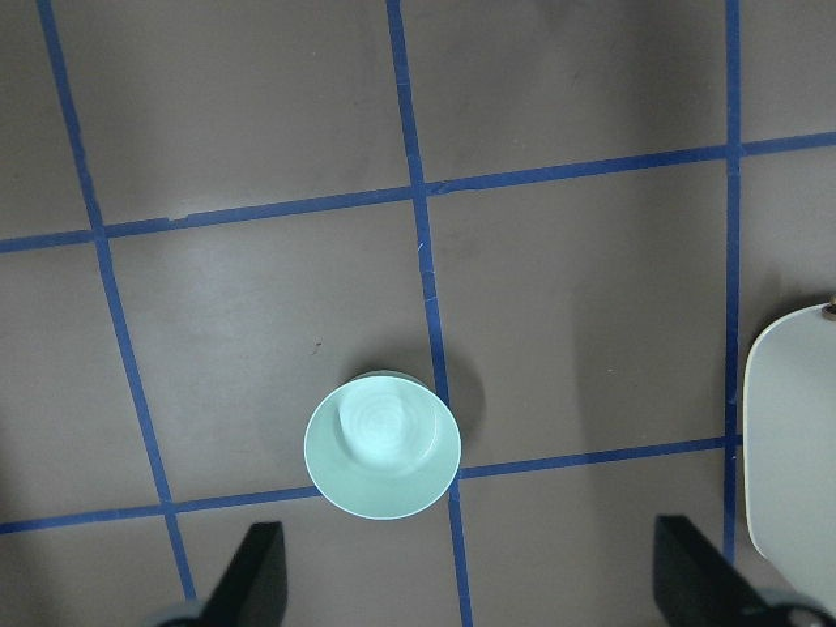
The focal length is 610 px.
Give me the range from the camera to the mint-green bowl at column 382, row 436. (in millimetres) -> 503 mm
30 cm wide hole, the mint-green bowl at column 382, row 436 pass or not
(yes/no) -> yes
